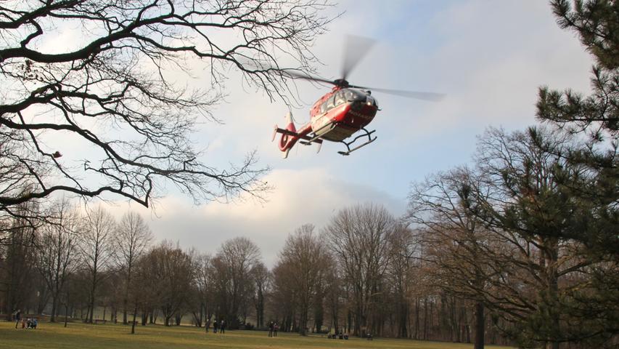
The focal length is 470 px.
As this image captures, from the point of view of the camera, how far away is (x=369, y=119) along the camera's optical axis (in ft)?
44.4

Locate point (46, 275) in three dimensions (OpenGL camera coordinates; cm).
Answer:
(-3072, -1181, -5500)

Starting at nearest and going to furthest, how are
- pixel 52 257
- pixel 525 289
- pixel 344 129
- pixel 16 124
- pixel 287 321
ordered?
pixel 16 124 → pixel 344 129 → pixel 525 289 → pixel 52 257 → pixel 287 321

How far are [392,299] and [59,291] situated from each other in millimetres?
38524

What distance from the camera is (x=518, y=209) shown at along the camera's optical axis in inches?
340

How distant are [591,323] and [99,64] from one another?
31.6ft

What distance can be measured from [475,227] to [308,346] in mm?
14213

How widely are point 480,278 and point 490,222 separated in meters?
12.2

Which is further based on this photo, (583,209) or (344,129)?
(344,129)

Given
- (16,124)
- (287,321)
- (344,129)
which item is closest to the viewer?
(16,124)

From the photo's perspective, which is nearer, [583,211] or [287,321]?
[583,211]

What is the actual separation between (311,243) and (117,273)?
72.9 ft

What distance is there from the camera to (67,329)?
1437 inches

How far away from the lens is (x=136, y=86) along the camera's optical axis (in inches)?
323

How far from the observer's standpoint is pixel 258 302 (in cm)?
7812

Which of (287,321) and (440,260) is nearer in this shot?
(440,260)

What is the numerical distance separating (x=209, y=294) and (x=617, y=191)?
217 feet

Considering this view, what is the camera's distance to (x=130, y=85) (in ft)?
27.1

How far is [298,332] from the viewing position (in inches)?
2579

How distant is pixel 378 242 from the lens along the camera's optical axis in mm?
54312

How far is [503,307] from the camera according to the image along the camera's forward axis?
17.4m

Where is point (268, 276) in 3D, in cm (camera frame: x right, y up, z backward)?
(-669, -1680, -7769)

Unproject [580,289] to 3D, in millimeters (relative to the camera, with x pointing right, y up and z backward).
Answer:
(6623, -2815, -11539)
